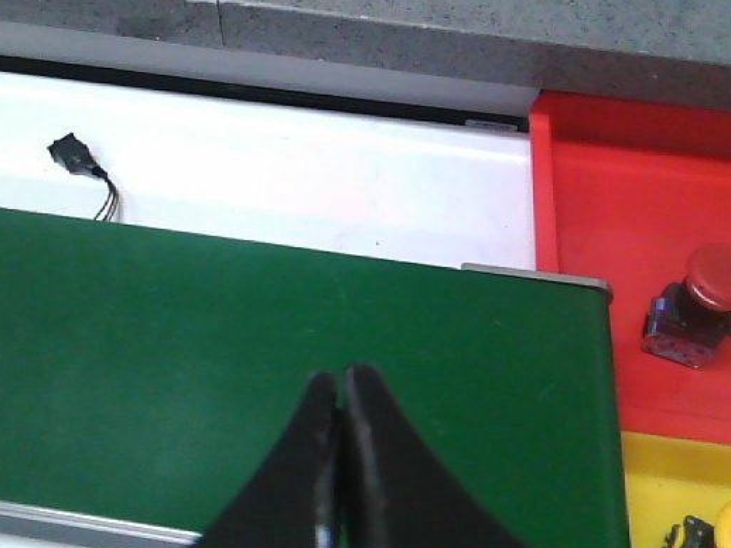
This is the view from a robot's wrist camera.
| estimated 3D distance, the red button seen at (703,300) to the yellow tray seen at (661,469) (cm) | 9.1 |
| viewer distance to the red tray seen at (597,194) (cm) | 48.3 |
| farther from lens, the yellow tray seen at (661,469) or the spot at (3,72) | spot at (3,72) |
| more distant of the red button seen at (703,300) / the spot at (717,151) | spot at (717,151) |
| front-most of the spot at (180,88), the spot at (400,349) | spot at (400,349) |
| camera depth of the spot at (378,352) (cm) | 33.8 |
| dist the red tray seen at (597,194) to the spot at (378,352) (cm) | 23.1 |
